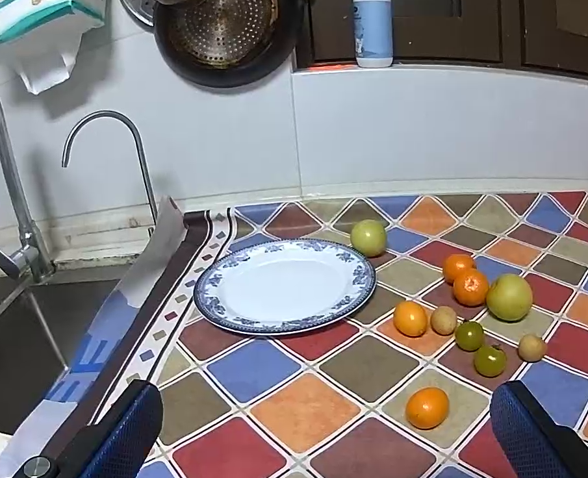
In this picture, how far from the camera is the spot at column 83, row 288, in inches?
23.2 inches
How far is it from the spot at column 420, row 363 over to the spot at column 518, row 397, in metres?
0.269 metres
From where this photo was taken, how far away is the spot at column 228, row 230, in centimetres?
65.5 centimetres
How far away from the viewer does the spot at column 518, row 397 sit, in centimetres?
8.5 centimetres
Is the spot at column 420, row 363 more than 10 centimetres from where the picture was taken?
Yes
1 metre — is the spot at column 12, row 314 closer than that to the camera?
Yes
